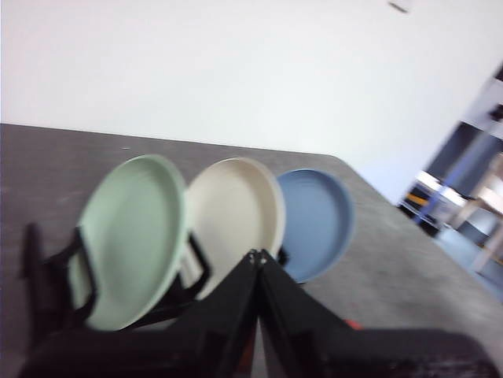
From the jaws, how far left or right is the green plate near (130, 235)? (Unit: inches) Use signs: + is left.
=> 6.1
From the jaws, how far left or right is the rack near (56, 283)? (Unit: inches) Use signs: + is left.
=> 9.3
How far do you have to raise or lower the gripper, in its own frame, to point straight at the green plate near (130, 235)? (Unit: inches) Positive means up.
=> -5.3
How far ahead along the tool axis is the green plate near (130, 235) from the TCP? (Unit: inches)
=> 10.8
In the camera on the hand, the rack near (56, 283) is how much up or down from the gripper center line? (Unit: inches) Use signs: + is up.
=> -7.0
